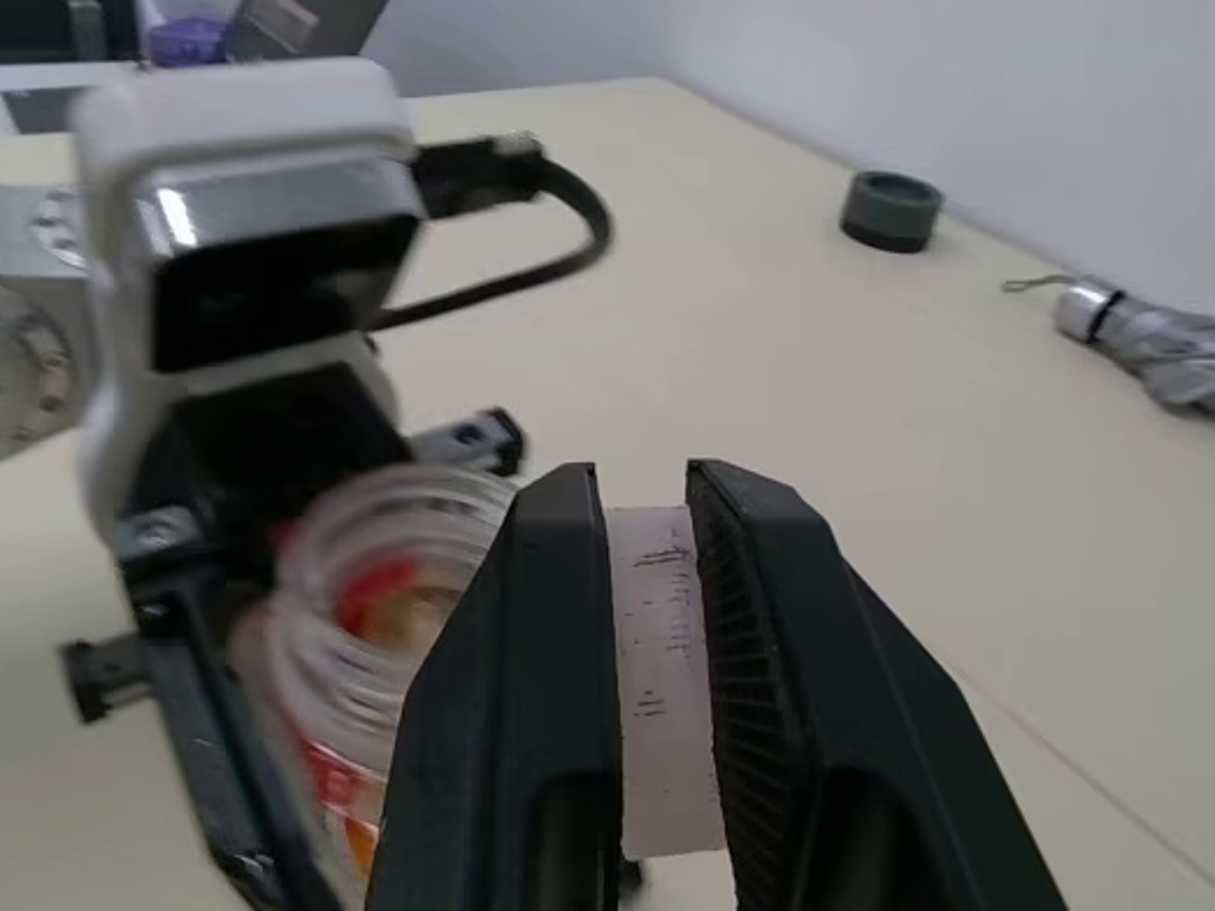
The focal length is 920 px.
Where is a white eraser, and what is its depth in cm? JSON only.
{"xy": [658, 670], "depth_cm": 8.4}
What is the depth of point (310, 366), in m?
0.17
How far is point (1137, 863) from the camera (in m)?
0.27
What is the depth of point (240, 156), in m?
0.13
